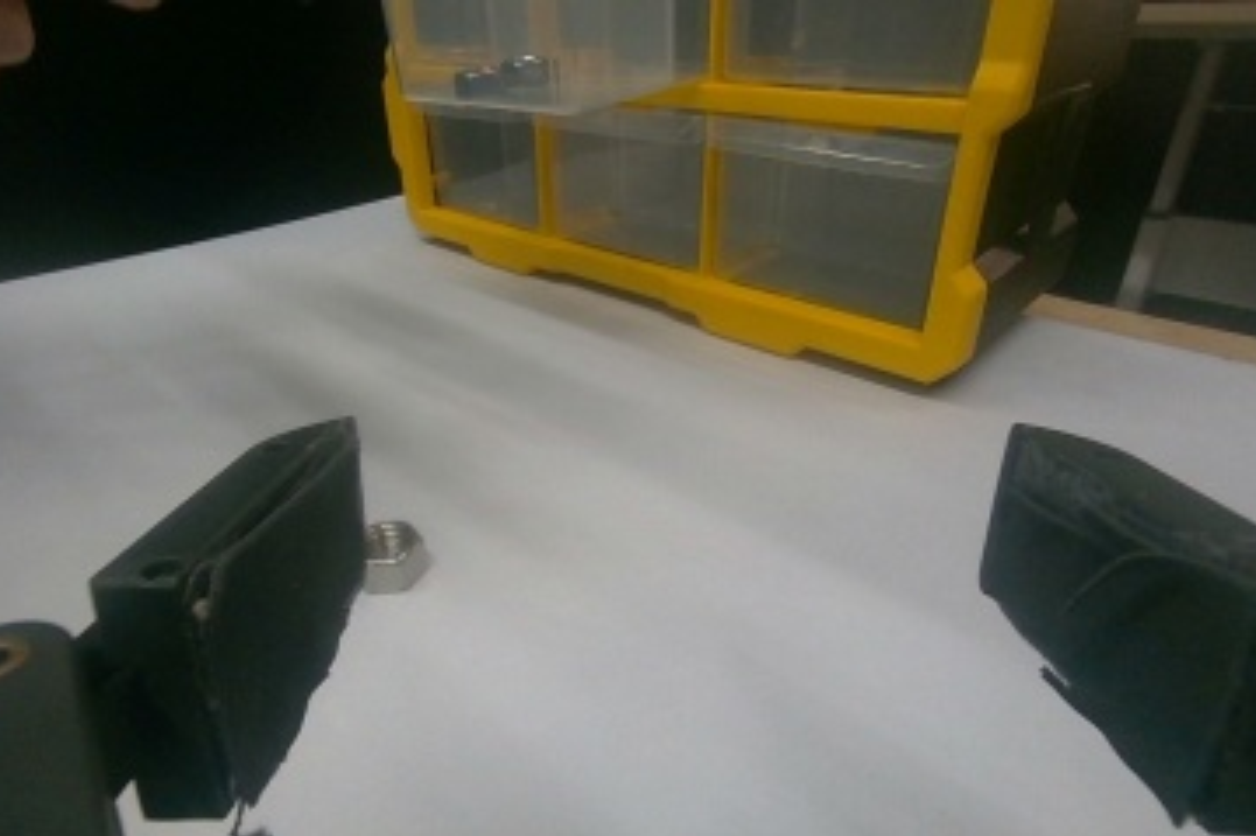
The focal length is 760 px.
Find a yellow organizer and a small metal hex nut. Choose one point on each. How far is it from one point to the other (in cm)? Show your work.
Yellow organizer: at (886, 344), depth: about 32.7 cm
Small metal hex nut: at (397, 557), depth: about 23.3 cm
Offset across the image: about 20.1 cm
Depth offset = 32.7 - 23.3 = 9.4 cm
Straight-line distance = sqrt(offset across the image^2 + depth offset^2) = sqrt(20.1^2 + 9.4^2) = 22.2 cm
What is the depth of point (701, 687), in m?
0.198
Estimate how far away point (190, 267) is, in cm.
52.9
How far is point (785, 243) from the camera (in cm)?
35.9
